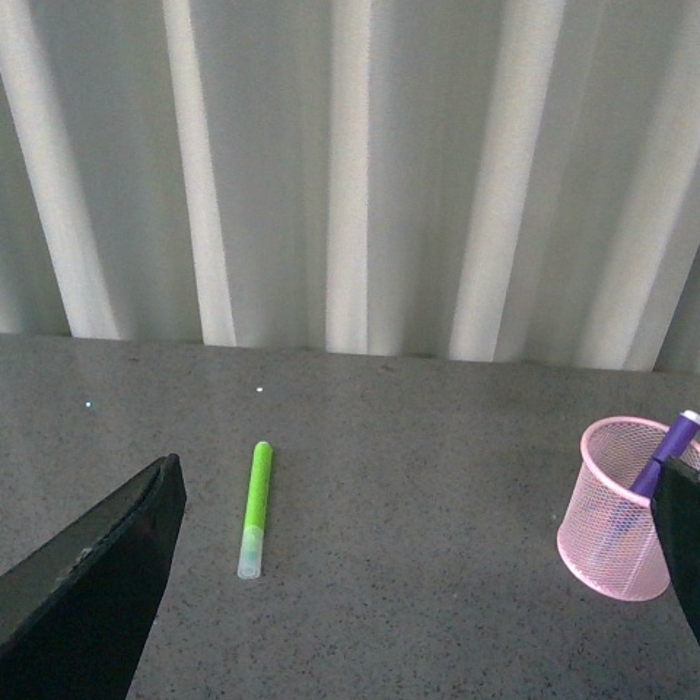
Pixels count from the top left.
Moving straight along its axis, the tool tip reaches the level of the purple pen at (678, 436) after 23.8 cm.
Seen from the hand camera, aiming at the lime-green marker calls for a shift down.
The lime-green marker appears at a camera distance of 44.1 cm.
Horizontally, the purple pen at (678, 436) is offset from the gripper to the right.
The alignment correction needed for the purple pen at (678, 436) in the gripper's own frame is 21.0 cm right and 17.5 cm down.
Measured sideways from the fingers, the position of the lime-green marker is 8.9 cm left.
